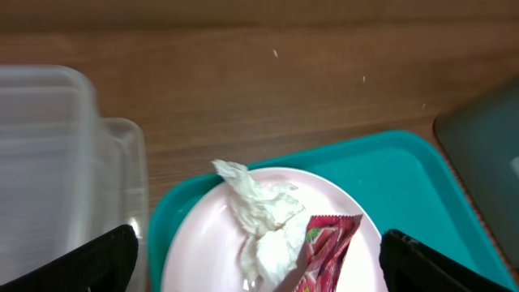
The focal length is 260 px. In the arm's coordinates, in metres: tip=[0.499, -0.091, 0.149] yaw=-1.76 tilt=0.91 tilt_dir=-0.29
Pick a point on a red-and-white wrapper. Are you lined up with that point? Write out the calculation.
Red-and-white wrapper: at (330, 229)
Going straight down, the gripper lands at: (236, 258)
Gap right in the picture ≈ 0.077 m
Gap up in the picture ≈ 0.023 m
Picture right, in the arm's axes = (cos(yaw), sin(yaw)) = (cos(-1.76), sin(-1.76)) = (-0.188, -0.982)
Picture up, in the arm's axes = (-sin(yaw), cos(yaw)) = (0.982, -0.188)
Move = gap right * picture right + gap up * picture up = 0.077 * (-0.188, -0.982) + 0.023 * (0.982, -0.188) = (0.008, -0.080) m
New position = tip + move = (0.499, -0.091) + (0.008, -0.080) = (0.507, -0.171) m
Length of the move = sqrt(0.008^2 + (-0.080)^2) = 0.080 m
Lined up (within 0.02 m)? 0.080 >= 0.02, so no
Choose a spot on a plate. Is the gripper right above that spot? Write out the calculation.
Plate: at (200, 266)
Going straight down, the gripper lands at: (236, 258)
Gap right in the picture ≈ -0.029 m
Gap up in the picture ≈ -0.007 m
Picture right, in the arm's axes = (cos(yaw), sin(yaw)) = (cos(-1.76), sin(-1.76)) = (-0.188, -0.982)
Picture up, in the arm's axes = (-sin(yaw), cos(yaw)) = (0.982, -0.188)
Move = gap right * picture right + gap up * picture up = -0.029 * (-0.188, -0.982) + (-0.007) * (0.982, -0.188) = (-0.001, 0.030) m
New position = tip + move = (0.499, -0.091) + (-0.001, 0.030) = (0.498, -0.061) m
Length of the move = sqrt((-0.001)^2 + 0.030^2) = 0.030 m
Lined up (within 0.02 m)? 0.030 >= 0.02, so no
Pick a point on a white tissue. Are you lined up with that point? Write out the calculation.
White tissue: at (272, 216)
Going straight down, the gripper lands at: (236, 258)
Gap right in the picture ≈ 0.029 m
Gap up in the picture ≈ 0.034 m
Picture right, in the arm's axes = (cos(yaw), sin(yaw)) = (cos(-1.76), sin(-1.76)) = (-0.188, -0.982)
Picture up, in the arm's axes = (-sin(yaw), cos(yaw)) = (0.982, -0.188)
Move = gap right * picture right + gap up * picture up = 0.029 * (-0.188, -0.982) + 0.034 * (0.982, -0.188) = (0.028, -0.035) m
New position = tip + move = (0.499, -0.091) + (0.028, -0.035) = (0.527, -0.126) m
Length of the move = sqrt(0.028^2 + (-0.035)^2) = 0.045 m
Lined up (within 0.02 m)? 0.045 >= 0.02, so no
